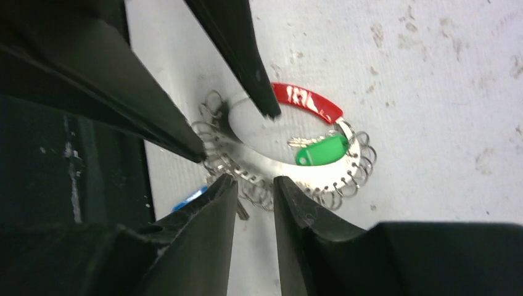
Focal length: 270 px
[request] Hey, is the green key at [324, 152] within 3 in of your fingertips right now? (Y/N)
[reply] N
